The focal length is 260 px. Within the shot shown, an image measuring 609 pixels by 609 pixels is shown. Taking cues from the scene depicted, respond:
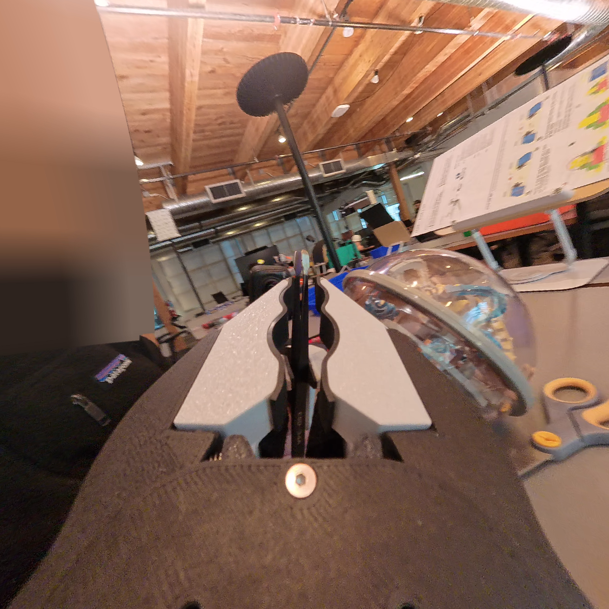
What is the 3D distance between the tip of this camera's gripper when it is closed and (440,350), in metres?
0.129

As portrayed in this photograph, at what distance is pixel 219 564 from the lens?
0.040 meters

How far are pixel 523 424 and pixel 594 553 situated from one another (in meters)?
0.110

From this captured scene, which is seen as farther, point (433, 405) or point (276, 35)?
point (276, 35)

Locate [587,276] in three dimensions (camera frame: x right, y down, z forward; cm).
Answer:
(53.4, -5.3, 48.1)

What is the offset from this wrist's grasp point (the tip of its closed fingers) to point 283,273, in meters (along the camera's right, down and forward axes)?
(-0.023, -0.018, 0.121)

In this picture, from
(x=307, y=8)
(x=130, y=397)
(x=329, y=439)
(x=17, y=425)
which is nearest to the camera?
(x=329, y=439)

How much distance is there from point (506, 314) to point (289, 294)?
7.58 inches

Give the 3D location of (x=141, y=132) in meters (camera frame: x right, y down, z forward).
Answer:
(-2.299, -2.420, 3.600)

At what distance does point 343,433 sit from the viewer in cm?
7.4

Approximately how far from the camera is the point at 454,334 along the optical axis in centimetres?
19.8

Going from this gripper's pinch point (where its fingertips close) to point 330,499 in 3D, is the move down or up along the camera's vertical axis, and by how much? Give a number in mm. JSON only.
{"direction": "down", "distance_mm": 51}

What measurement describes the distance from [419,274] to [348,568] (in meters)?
0.230

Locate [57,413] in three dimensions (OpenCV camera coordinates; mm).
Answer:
(-201, 89, 208)

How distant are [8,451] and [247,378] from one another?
218 millimetres

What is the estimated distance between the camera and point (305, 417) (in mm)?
134

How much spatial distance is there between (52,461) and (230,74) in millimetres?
4327

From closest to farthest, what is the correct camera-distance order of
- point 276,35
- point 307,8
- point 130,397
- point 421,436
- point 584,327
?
1. point 421,436
2. point 130,397
3. point 584,327
4. point 307,8
5. point 276,35

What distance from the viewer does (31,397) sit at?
7.85 inches

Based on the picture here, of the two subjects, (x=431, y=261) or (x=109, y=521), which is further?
(x=431, y=261)

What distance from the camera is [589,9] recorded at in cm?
341.8

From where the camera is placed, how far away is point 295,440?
13.3 cm

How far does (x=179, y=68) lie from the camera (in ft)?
8.480

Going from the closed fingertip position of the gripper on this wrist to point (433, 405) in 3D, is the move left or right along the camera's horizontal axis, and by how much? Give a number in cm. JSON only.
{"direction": "right", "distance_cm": 3.4}

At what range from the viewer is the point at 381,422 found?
0.064 metres

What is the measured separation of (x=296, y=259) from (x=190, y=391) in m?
0.091

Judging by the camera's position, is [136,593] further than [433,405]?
No
